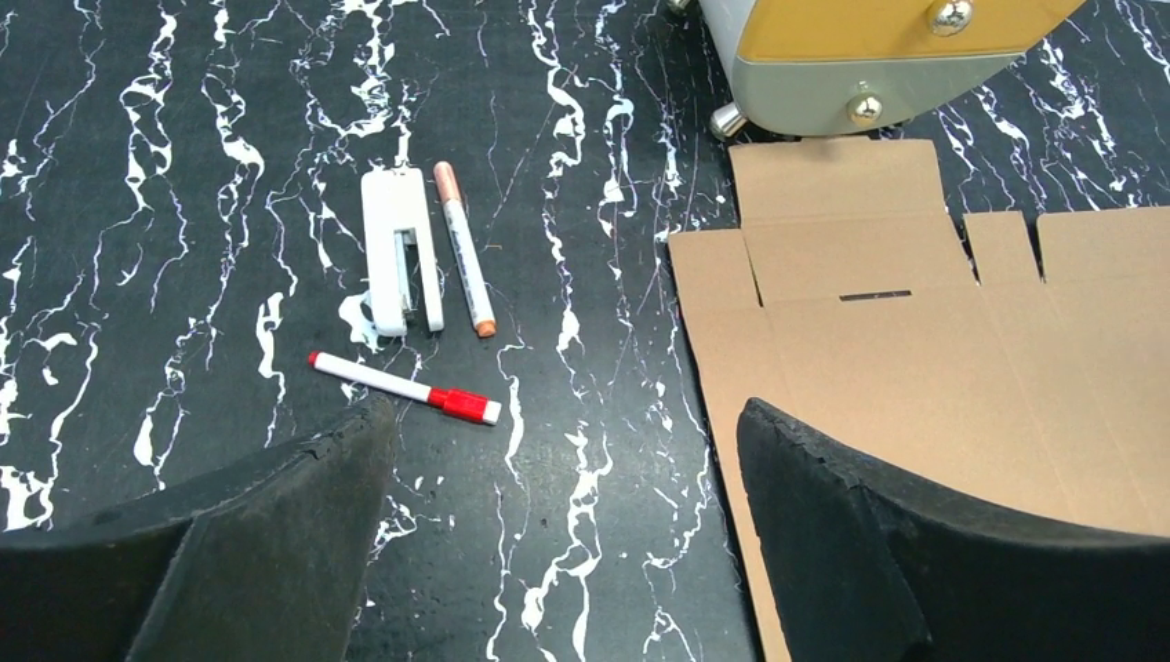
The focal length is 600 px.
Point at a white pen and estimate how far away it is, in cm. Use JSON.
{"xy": [444, 175], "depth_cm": 39.0}
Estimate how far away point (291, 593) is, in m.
0.095
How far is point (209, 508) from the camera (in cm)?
7.9
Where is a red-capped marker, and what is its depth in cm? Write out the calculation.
Pixel: (465, 406)
Edges: (310, 363), (499, 415)
Size in the image = √((499 − 310)² + (415 − 363)²) = 196 px
True size ≈ 11.2 cm
Distance = focal length × true size ÷ size in the image = 600 × 11.2 ÷ 196 = 34.3 cm
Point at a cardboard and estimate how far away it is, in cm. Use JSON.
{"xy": [977, 366], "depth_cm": 41.8}
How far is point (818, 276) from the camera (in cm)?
42.1
